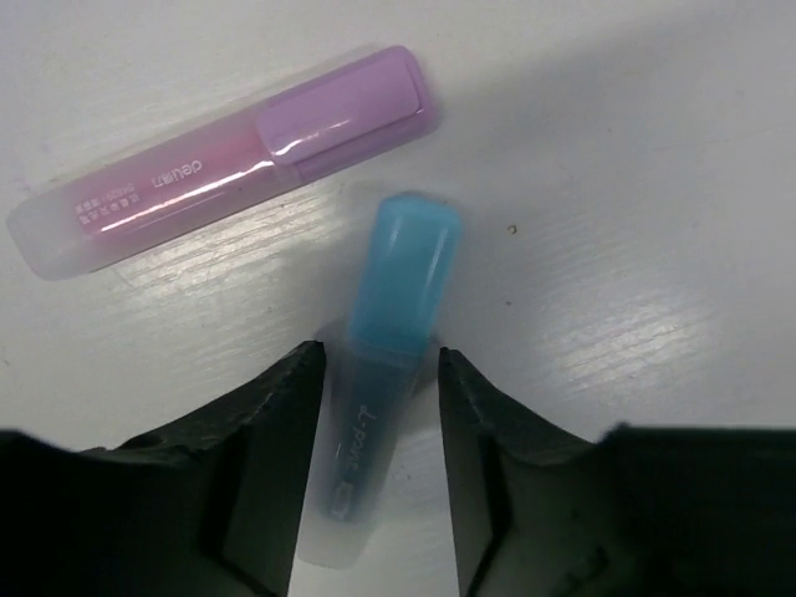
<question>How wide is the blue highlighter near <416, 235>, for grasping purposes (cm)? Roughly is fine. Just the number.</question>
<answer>2</answer>
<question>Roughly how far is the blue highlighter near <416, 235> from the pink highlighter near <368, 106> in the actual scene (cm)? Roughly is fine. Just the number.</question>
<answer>4</answer>
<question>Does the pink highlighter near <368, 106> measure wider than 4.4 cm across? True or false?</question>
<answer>False.</answer>
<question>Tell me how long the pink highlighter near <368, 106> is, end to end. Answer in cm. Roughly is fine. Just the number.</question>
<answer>12</answer>
